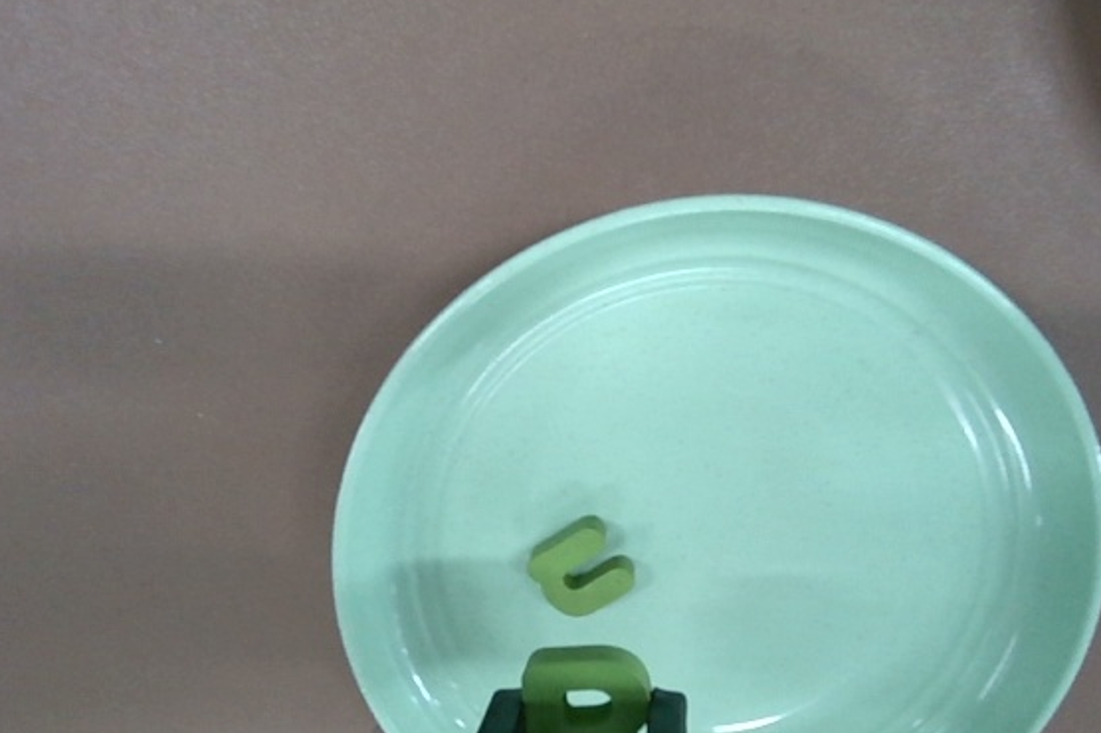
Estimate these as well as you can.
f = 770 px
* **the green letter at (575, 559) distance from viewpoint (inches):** 8.2
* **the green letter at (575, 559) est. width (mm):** 21
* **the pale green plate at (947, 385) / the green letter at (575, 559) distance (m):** 0.108
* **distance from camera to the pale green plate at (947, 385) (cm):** 19.7
